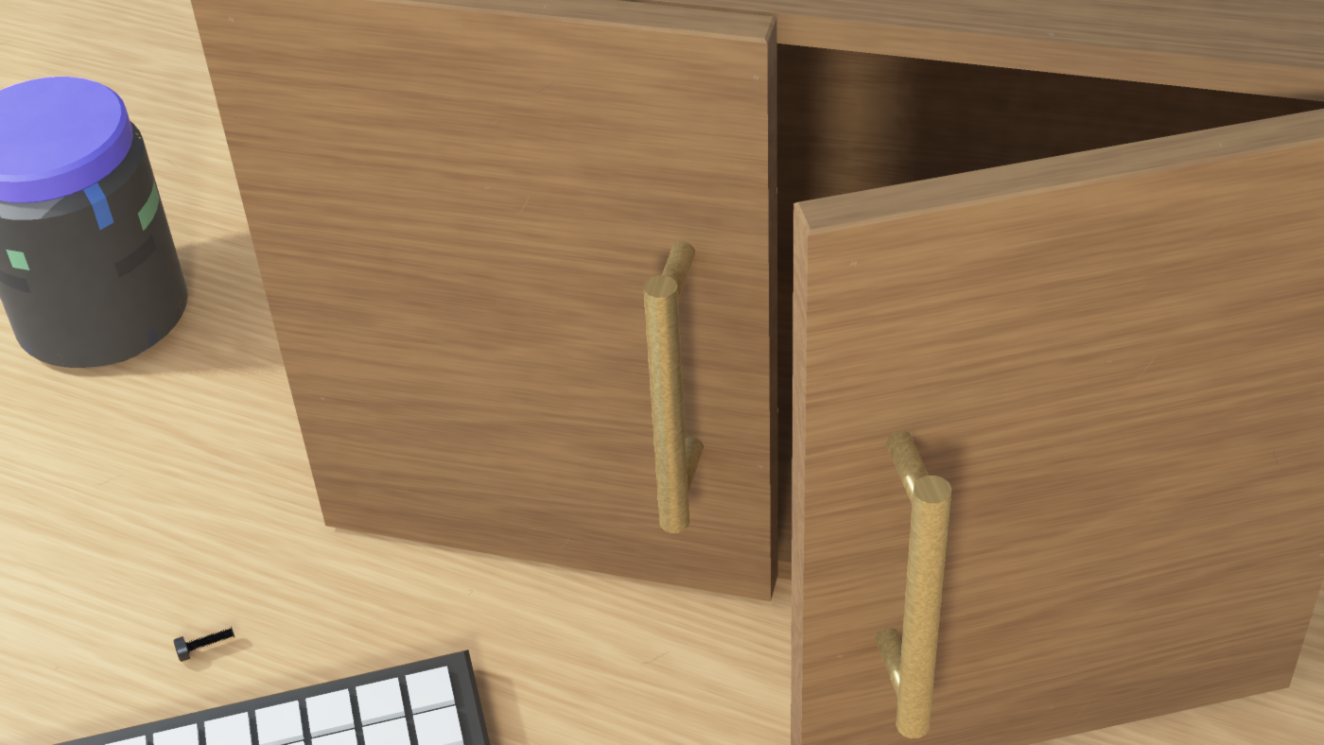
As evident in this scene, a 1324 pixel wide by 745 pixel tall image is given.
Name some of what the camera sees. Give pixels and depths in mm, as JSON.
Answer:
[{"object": "bolt", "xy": [199, 643], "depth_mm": 740}]

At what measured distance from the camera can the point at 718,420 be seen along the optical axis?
68.1 centimetres

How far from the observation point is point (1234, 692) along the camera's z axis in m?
0.700

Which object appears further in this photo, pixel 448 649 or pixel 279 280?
pixel 448 649

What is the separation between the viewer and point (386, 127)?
0.623 meters

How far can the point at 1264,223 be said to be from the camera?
1.748 feet

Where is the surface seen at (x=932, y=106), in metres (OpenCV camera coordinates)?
(0.114, -0.112, 0.791)

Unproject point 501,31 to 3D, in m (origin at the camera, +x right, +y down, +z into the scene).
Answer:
(-0.050, -0.106, 0.584)

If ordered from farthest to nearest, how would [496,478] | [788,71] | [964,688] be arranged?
[788,71] > [496,478] > [964,688]

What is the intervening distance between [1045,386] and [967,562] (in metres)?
0.078

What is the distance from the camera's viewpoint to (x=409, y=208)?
0.647 m

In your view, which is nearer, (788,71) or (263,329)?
(788,71)

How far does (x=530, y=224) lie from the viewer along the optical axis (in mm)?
638

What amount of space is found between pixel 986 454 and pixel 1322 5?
0.551ft

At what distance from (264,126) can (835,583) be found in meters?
0.246

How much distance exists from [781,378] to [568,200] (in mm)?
225

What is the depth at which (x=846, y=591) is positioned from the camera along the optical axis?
1.988 feet

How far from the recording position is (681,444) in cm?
64.7
